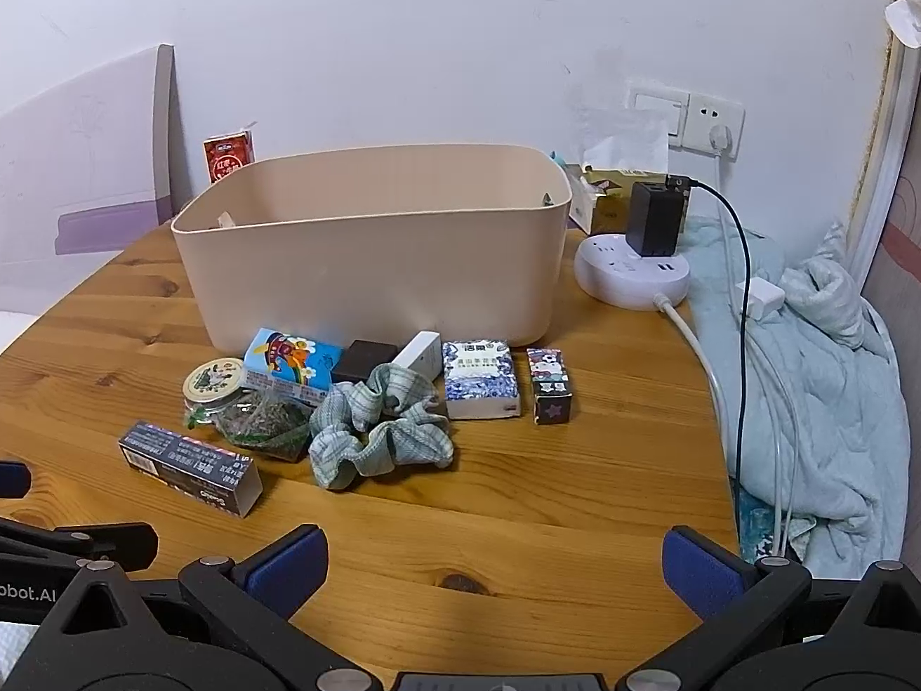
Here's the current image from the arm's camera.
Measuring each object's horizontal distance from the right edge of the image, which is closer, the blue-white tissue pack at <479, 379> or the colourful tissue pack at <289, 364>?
the blue-white tissue pack
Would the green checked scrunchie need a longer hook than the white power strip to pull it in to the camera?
no
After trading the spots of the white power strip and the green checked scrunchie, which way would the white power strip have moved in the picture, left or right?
left
